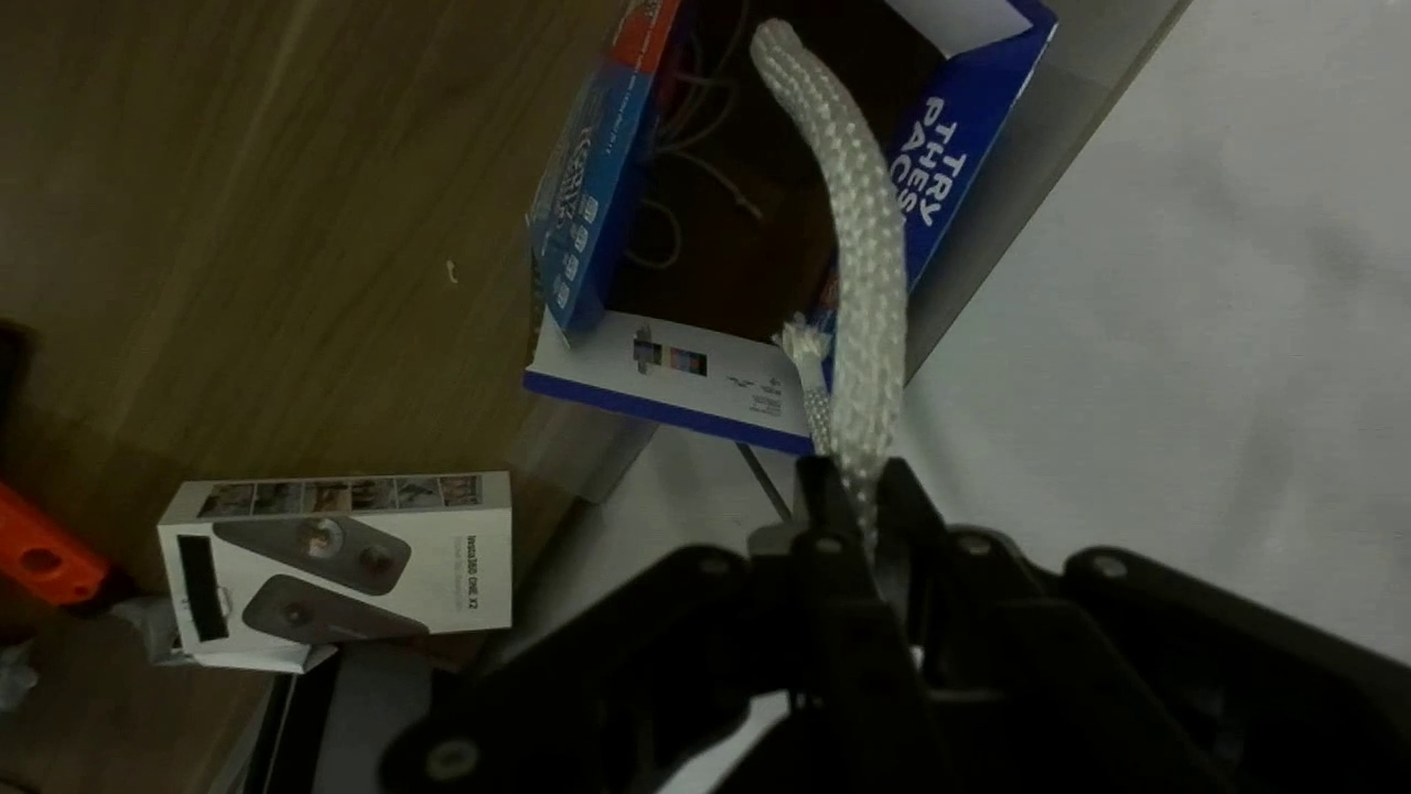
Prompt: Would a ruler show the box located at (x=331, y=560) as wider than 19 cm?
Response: no

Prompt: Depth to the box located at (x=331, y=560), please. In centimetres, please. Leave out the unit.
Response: 57.9

